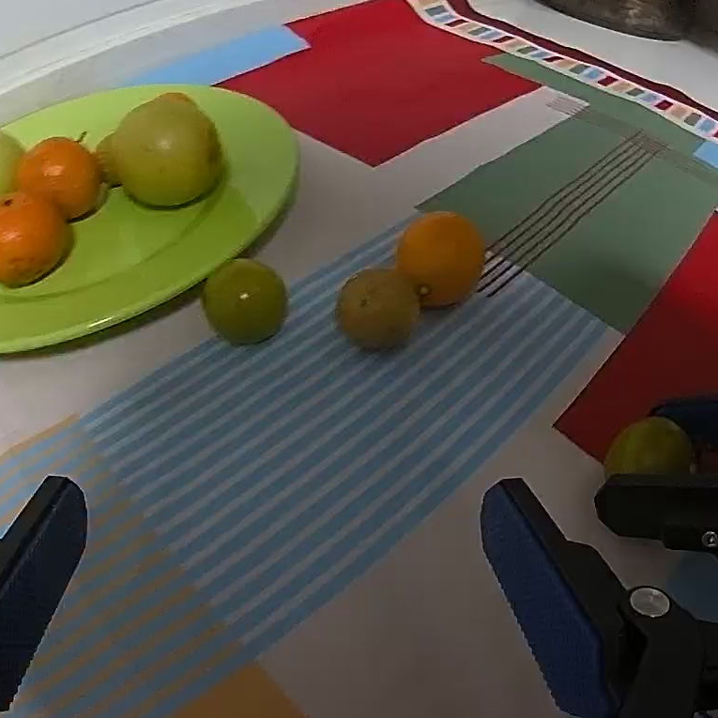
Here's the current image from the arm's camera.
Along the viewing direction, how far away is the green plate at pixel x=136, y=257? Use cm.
23.6

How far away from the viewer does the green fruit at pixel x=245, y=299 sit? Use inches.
7.5

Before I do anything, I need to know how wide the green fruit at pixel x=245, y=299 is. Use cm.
2.8

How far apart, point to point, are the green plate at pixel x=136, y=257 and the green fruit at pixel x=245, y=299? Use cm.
7.1

